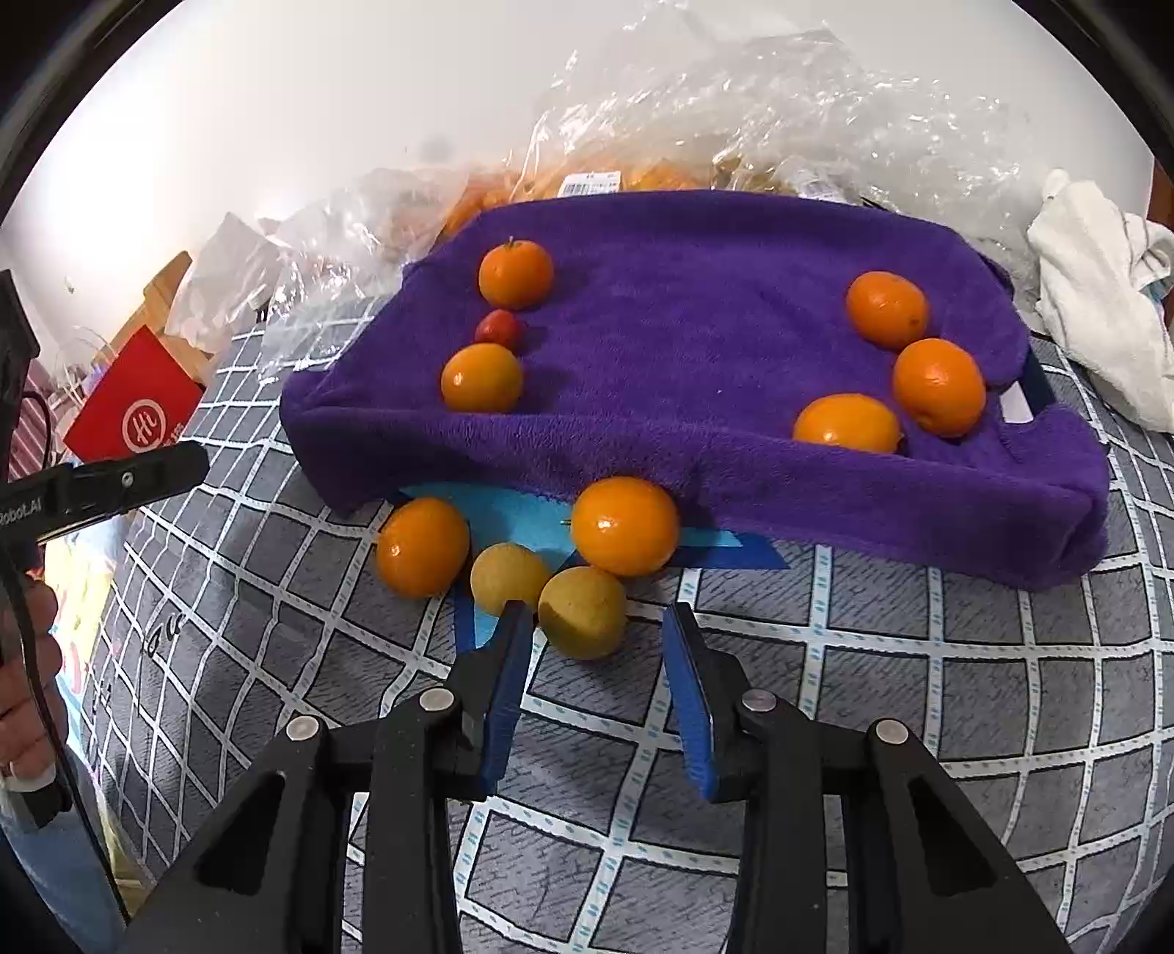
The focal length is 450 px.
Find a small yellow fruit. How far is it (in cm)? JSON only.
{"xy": [507, 571], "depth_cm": 13.6}
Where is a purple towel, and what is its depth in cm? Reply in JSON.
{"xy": [690, 326], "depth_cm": 20.3}
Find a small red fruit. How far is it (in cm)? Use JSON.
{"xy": [499, 326], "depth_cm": 20.4}
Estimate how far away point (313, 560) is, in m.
0.174
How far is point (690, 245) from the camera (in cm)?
24.6
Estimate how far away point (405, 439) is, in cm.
15.8
